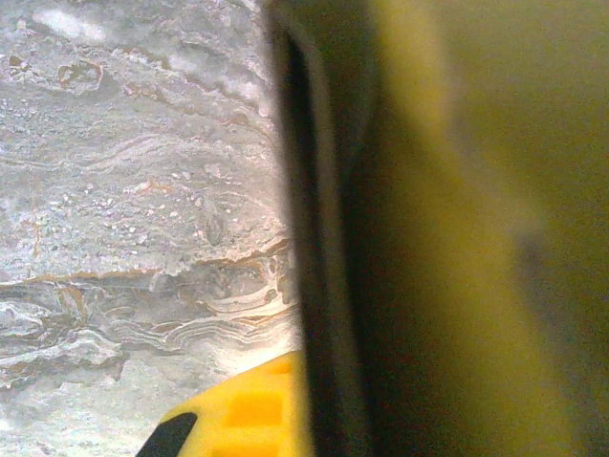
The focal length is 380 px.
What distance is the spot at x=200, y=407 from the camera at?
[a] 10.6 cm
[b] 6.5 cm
b
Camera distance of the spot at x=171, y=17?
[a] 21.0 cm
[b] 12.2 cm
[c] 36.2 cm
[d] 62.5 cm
a
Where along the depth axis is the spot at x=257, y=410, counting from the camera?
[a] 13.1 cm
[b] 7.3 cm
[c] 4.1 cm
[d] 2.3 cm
b
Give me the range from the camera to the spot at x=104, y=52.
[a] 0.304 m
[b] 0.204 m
b
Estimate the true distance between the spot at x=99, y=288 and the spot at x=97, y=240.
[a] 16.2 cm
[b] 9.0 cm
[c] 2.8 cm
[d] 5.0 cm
c
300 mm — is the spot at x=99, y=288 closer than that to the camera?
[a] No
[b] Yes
b
